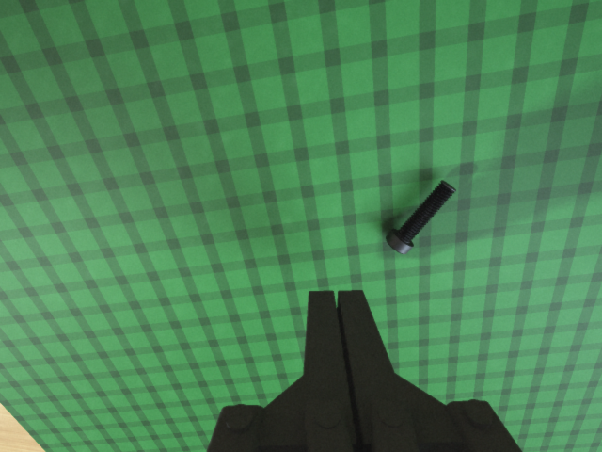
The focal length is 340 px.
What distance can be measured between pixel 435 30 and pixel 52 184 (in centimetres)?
10.8

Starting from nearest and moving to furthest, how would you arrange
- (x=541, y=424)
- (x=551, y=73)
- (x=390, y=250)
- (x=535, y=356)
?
(x=551, y=73) < (x=390, y=250) < (x=535, y=356) < (x=541, y=424)

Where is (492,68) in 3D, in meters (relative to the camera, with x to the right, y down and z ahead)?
(0.045, -0.037, 0.082)

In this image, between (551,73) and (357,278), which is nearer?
(551,73)

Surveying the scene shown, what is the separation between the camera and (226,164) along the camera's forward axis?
3.71 inches

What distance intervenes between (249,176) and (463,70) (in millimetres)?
60

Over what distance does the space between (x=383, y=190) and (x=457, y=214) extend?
24mm

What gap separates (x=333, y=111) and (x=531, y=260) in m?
0.08

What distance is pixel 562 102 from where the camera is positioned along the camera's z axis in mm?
85

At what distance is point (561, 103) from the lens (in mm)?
85

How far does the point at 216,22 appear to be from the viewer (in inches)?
3.08

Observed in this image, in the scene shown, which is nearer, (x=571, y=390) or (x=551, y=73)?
(x=551, y=73)

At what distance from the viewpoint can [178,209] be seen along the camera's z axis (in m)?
0.10

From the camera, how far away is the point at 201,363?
0.13m

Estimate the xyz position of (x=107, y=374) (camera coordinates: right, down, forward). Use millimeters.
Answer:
(-77, 59, 137)

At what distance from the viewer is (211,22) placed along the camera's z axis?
7.8 cm

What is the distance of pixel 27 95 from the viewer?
86mm
